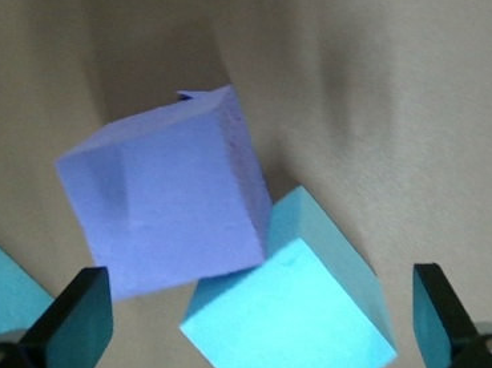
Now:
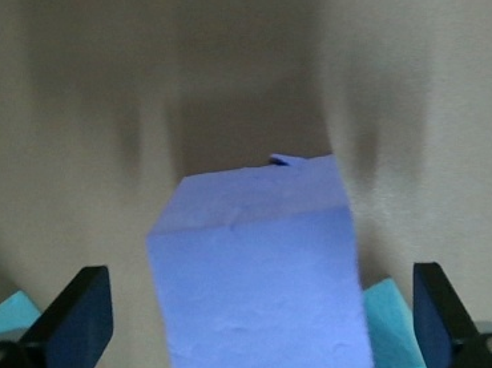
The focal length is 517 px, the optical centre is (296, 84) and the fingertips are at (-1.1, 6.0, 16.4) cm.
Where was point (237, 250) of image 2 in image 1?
[130, 161]
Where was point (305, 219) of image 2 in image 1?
[180, 127]
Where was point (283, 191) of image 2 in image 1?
[175, 114]
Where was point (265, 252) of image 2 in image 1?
[153, 159]
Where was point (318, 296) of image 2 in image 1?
[203, 190]
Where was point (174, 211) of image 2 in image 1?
[85, 142]
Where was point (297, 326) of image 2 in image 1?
[191, 217]
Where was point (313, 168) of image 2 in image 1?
[209, 95]
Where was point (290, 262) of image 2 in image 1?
[175, 164]
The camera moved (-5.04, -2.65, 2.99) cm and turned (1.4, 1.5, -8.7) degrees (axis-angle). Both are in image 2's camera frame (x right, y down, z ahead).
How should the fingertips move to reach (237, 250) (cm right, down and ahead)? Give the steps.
In image 1: (130, 161)
Lens distortion: small
Without the rotation = (130, 161) rotated by (-1.4, -1.5, 8.7) degrees = (104, 147)
Disparity in x = 104 - 237 = -133 px
Pixels from centre = 104 - 296 = -192 px
Depth = (focal length * move right - pixels from centre * move ahead) / disparity = (517 * (-5.04) - (-192) * 2.99) / (-133) = (-2605.68 - (-574.08)) / (-133) = -2031.6 / (-133) = 15.3 cm
Right of the camera = (x - centre x) * depth / focal length = (237 - 296) * 15.3 / 517 = -1.7 cm
Down from the camera = (y - centre y) * depth / focal length = (250 - 84) * 15.3 / 517 = 4.9 cm
From the fingertips = (right, down, depth) - fingertips = (-1.7, 4.9, 15.3) - (-1.1, 6.0, 16.4) = (-0.6, -1.1, -1.1) cm
If I closed now, would that point be between the fingertips? maybe
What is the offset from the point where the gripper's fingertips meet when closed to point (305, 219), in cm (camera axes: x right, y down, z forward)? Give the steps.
In image 1: (180, 127)
Lens distortion: small
Without the rotation = (180, 127) rotated by (-1.4, -1.5, 8.7) degrees = (159, 121)
Disparity in x = 159 - 305 = -146 px
Pixels from centre = 159 - 296 = -137 px
Depth = (focal length * move right - pixels from centre * move ahead) / disparity = (517 * (-5.04) - (-137) * 2.99) / (-146) = (-2605.68 - (-409.63)) / (-146) = -2196.05 / (-146) = 15.0 cm
Right of the camera = (x - centre x) * depth / focal length = (305 - 296) * 15.0 / 517 = 0.3 cm
Down from the camera = (y - centre y) * depth / focal length = (219 - 84) * 15.0 / 517 = 3.9 cm
From the fingertips = (right, down, depth) - fingertips = (0.3, 3.9, 15.0) - (-1.1, 6.0, 16.4) = (1.4, -2.1, -1.4) cm
If I closed now, would that point be between the fingertips? no
